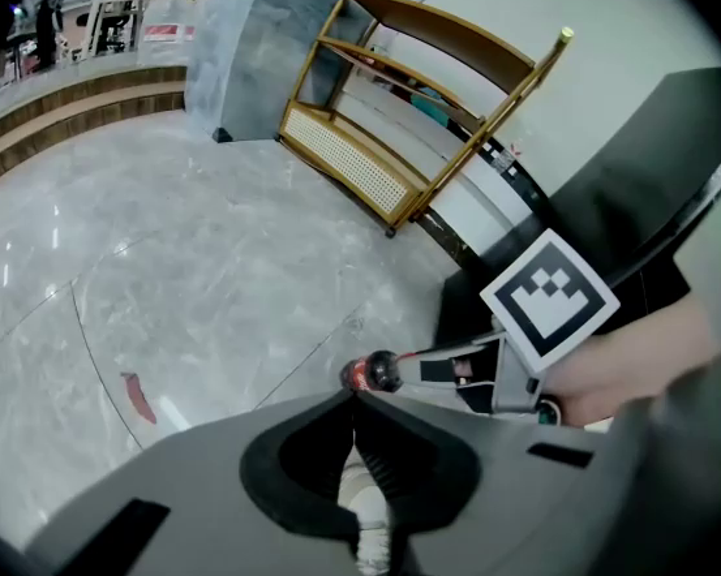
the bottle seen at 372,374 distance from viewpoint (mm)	218
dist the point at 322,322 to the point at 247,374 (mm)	174
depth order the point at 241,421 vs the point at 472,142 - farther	point at 472,142
